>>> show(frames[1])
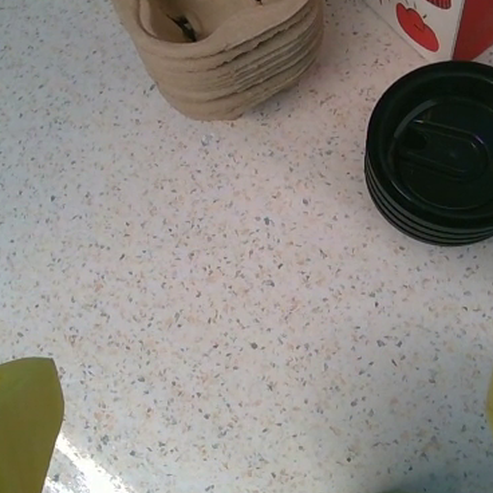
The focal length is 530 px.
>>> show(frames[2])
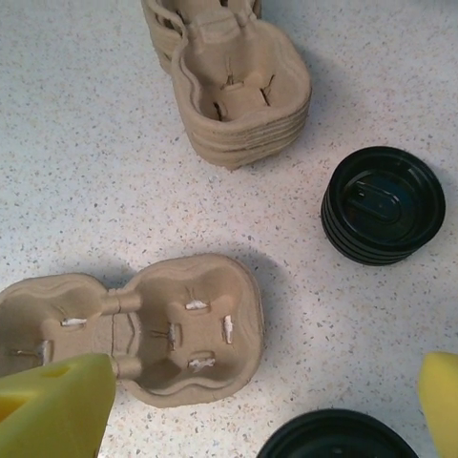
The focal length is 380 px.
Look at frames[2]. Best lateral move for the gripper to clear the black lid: left.
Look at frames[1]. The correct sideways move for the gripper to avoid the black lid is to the left.
